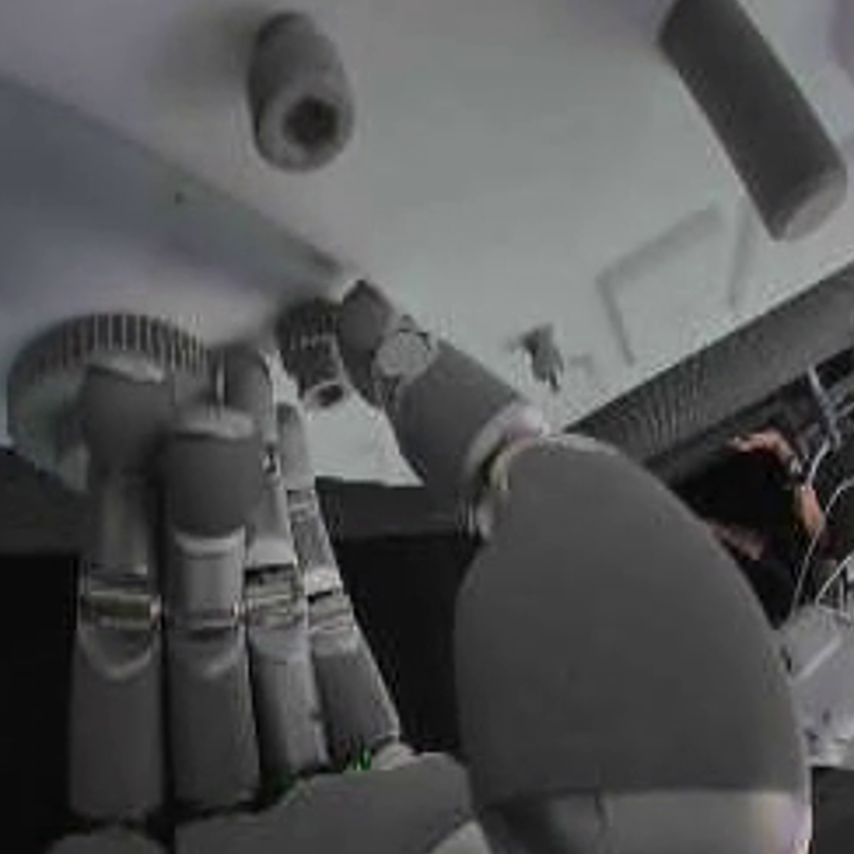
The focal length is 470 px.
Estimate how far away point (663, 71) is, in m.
0.074
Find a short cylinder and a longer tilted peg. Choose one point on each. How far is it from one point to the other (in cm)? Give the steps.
Short cylinder: at (302, 85), depth ~ 4.7 cm
Longer tilted peg: at (747, 103), depth ~ 5.4 cm
Offset in the image plane ~ 6.7 cm
Depth offset = 5.4 - 4.7 = 0.7 cm
Straight-line distance = sqrt(offset in the image plane**2 + depth offset**2) = sqrt(6.7**2 + 0.7**2) = 6.7 cm
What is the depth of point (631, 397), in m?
0.341
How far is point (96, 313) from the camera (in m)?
0.095
